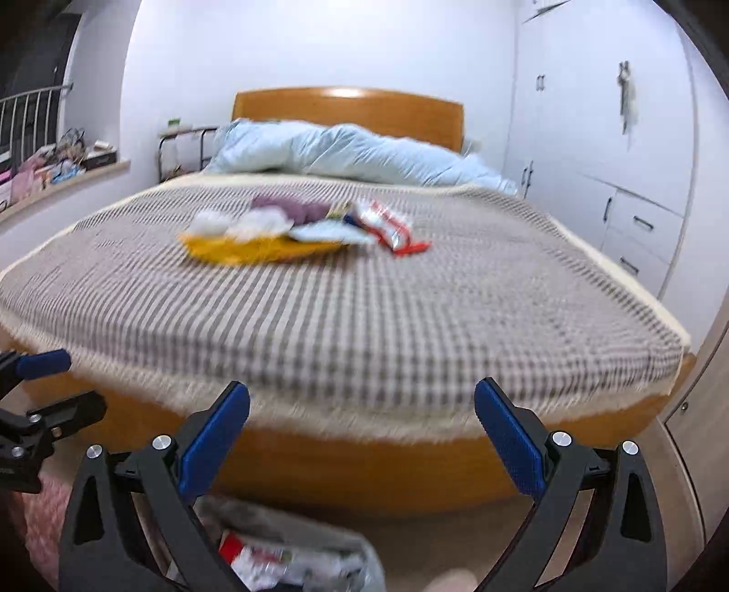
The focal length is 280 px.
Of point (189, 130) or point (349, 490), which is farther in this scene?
point (189, 130)

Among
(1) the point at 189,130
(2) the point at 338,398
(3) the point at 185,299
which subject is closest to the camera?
(2) the point at 338,398

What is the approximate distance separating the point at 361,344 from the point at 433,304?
9.9 centimetres

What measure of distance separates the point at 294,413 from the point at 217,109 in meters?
2.457

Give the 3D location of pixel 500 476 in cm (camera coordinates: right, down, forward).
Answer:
(19.3, 24.5, 30.4)

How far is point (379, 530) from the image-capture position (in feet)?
1.363

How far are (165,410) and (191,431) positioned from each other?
19.9 centimetres

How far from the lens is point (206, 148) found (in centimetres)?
151.9

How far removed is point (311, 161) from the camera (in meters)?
1.054

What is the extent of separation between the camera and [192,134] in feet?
5.110

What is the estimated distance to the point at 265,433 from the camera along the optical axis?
21.6 cm

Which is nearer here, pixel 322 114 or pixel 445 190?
pixel 445 190

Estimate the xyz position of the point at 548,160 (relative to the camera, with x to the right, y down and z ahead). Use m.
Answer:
(1.187, -0.900, 1.332)

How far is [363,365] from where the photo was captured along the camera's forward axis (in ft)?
0.673

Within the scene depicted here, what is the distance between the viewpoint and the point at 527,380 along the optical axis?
8.22 inches

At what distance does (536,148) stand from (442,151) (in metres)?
1.098

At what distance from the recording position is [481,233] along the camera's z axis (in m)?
0.531
